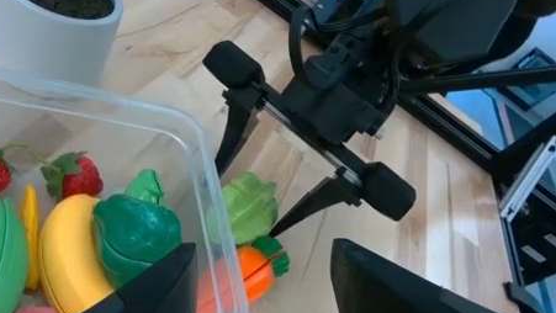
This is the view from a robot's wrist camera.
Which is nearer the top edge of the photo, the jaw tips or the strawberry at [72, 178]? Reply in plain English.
The strawberry at [72, 178] is closer to the top edge than the jaw tips.
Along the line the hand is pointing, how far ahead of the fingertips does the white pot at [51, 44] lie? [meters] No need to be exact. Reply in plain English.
Along the tool axis, the white pot at [51, 44] sits beyond the tool tip by 0.21m.
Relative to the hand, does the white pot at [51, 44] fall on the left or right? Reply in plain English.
In this image, the white pot at [51, 44] sits on the gripper's left.
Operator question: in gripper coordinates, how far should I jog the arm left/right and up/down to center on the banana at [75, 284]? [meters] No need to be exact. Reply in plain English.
To line the gripper up with the banana at [75, 284] in its own frame, it should move 0.09m to the left and 0.06m down.
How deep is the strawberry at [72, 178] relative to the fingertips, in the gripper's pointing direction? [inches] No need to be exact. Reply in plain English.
Looking down the gripper's axis, the fingertips are behind the strawberry at [72, 178] by 6in.
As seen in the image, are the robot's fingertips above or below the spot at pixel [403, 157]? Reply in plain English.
In the image, the robot's fingertips are below the spot at pixel [403, 157].
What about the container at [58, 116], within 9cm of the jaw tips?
no
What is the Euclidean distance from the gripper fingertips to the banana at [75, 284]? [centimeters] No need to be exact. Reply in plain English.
Distance from the claw tips to the banana at [75, 284] is estimated at 14cm.
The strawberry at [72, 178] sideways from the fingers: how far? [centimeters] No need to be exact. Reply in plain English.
To be in line with the strawberry at [72, 178], the fingertips should slide 11cm to the left.
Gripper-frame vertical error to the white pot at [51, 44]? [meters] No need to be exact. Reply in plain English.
The up/down offset of the white pot at [51, 44] from the tool axis, in the tool frame, is 0.06m up.
